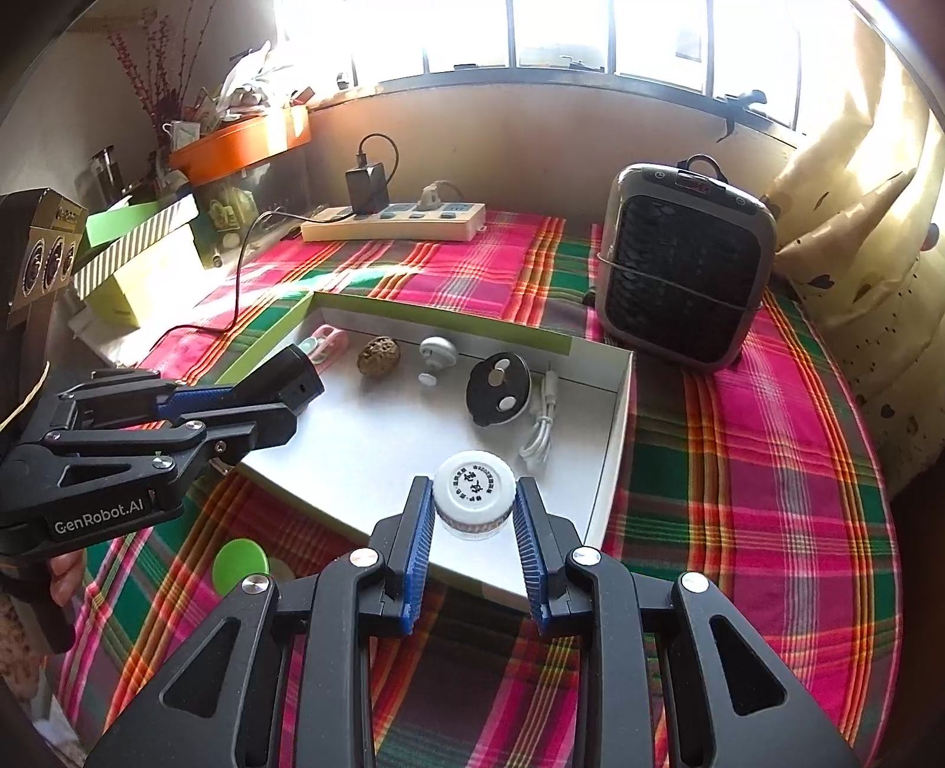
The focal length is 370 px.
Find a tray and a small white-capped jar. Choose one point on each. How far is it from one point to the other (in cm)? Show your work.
Tray: pixel (367, 449), depth ≈ 20.4 cm
Small white-capped jar: pixel (474, 494), depth ≈ 11.1 cm
Difference across the image ≈ 6.1 cm
Depth difference = 20.4 - 11.1 = 9.3 cm
Straight-line distance = √(difference across the image² + depth difference²) = √(6.1² + 9.3²) = 11.1 cm
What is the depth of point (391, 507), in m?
0.18
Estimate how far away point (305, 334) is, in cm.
26.9
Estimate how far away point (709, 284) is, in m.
0.18
